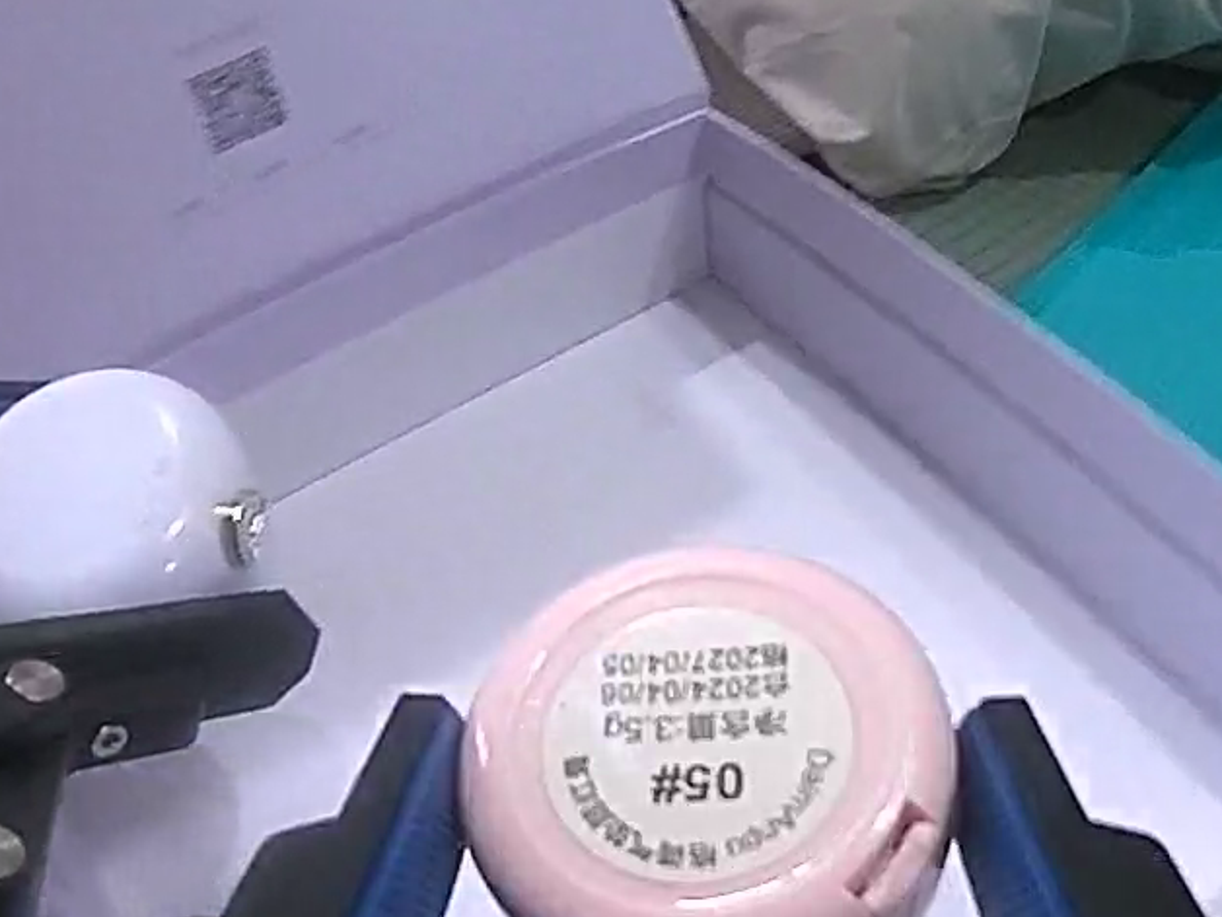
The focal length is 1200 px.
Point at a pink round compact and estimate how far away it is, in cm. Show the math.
Location: (713, 762)
Endpoints: (465, 762), (951, 816)
Size in the image = √((951 − 465)² + (816 − 762)²) = 489 px
Physical size ≈ 4.0 cm
Depth = focal length × physical size ÷ size in the image = 1200 × 4.0 ÷ 489 = 9.8 cm
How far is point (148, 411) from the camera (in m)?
0.144
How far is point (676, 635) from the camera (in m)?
0.100
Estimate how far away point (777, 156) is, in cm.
28.2
